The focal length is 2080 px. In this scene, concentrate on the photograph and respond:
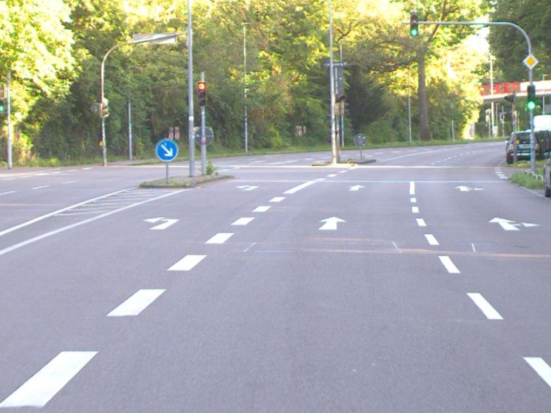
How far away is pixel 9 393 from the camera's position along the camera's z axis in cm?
1242

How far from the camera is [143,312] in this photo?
1803 centimetres

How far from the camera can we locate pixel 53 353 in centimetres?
1455

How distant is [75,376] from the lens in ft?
43.4

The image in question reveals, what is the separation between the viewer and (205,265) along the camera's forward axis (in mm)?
24509

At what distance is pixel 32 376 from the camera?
43.6 ft
